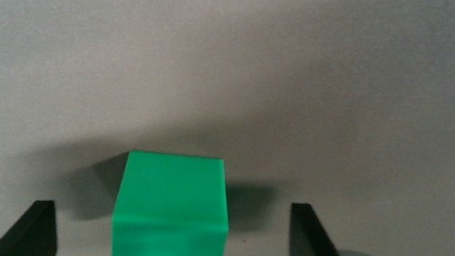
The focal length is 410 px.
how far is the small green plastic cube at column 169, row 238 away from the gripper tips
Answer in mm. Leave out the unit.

49

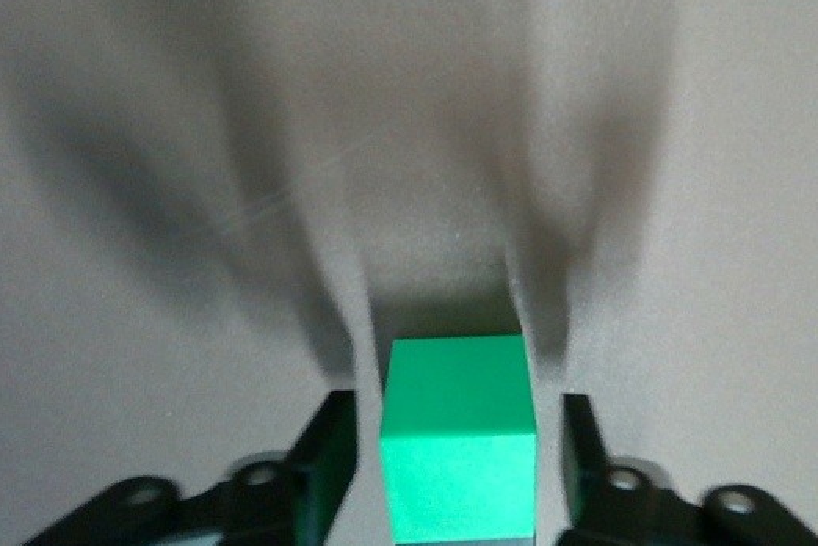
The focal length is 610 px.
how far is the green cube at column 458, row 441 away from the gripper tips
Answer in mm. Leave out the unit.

48

